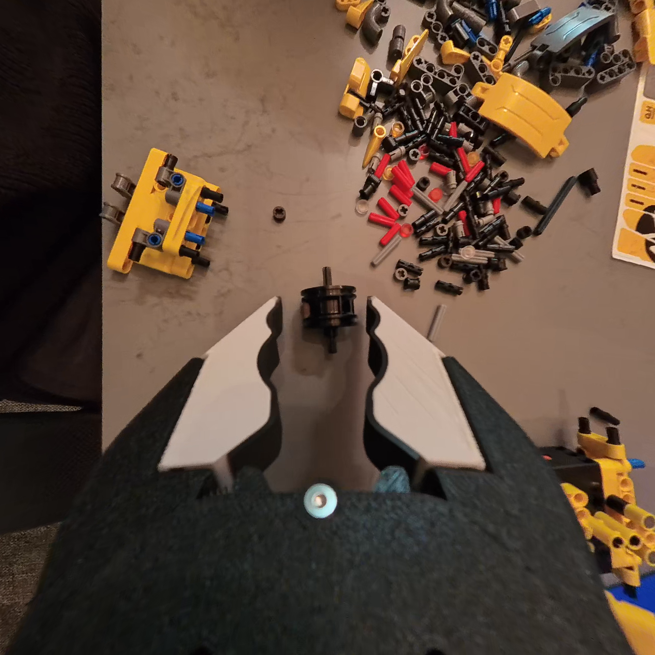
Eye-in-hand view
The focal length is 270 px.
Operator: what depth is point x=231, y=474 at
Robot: Around 0.064 m
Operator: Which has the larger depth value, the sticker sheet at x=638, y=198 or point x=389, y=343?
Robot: The sticker sheet at x=638, y=198
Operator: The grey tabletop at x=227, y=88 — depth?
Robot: Around 0.163 m
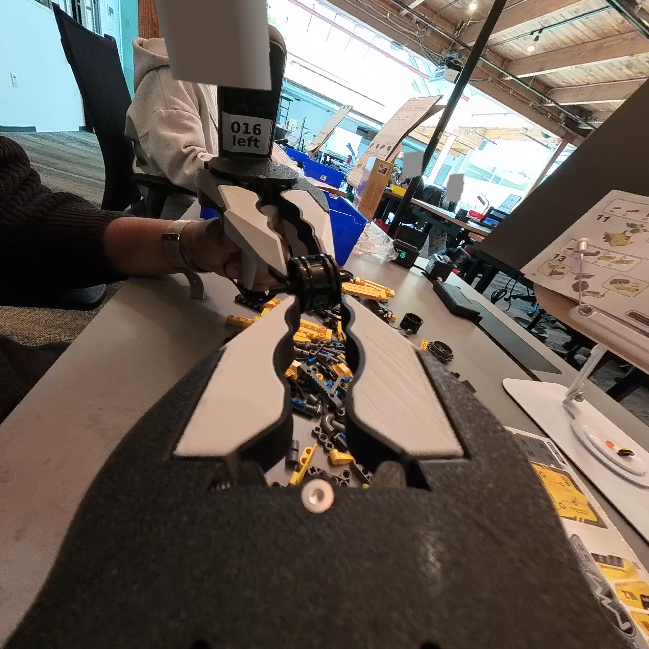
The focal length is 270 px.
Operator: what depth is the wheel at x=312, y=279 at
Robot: Around 0.137 m
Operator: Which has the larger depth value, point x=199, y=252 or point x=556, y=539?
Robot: Point x=199, y=252
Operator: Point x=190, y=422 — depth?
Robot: Around 0.070 m
